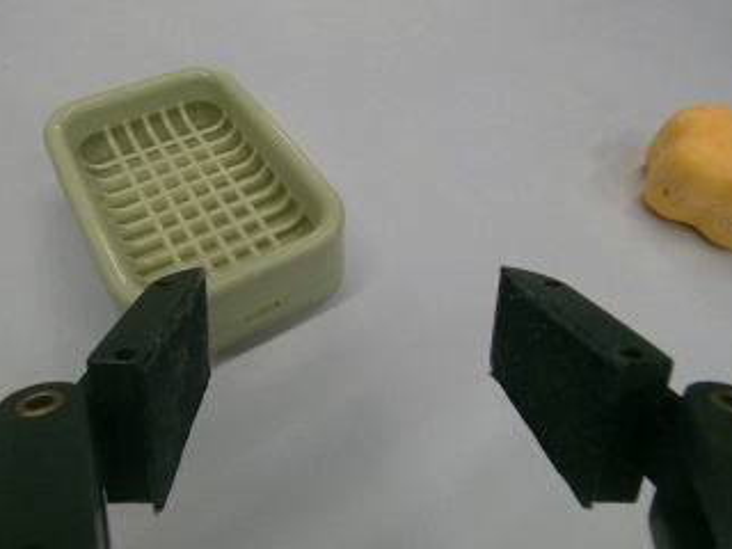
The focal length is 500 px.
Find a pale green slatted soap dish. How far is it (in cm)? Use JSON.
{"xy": [197, 191], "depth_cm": 20.5}
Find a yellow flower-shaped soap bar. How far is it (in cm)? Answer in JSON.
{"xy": [714, 154], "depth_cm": 19.2}
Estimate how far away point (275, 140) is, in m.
0.197
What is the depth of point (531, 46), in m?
0.302
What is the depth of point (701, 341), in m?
0.180
